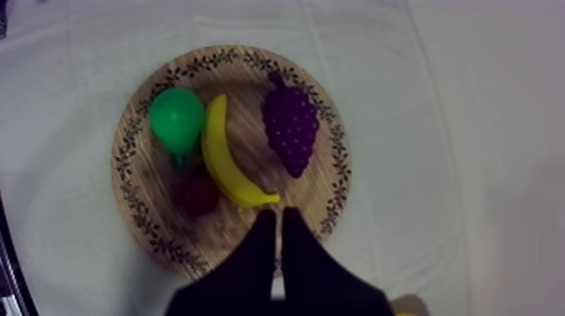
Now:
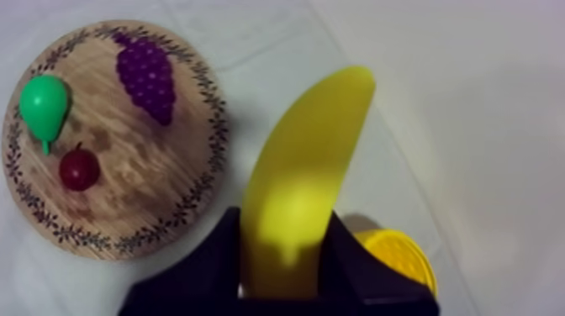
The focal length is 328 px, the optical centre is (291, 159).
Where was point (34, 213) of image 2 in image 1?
[134, 215]
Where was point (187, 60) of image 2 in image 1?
[328, 118]
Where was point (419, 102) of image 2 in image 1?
[500, 216]
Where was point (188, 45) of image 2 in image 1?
[332, 104]
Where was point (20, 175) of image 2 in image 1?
[129, 173]
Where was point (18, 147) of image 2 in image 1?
[133, 144]
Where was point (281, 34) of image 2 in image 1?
[411, 117]
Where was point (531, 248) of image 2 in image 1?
out of view
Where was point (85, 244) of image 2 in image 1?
[180, 261]
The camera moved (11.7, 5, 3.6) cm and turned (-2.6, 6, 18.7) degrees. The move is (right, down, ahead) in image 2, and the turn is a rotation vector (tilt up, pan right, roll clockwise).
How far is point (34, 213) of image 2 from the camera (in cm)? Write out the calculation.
Match in image 1: (134, 215)
Lens distortion: too large to triangulate
Depth ≈ 30.1 cm
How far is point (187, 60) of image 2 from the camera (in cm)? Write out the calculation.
Match in image 1: (328, 118)
Lens distortion: too large to triangulate
Depth ≈ 39.4 cm
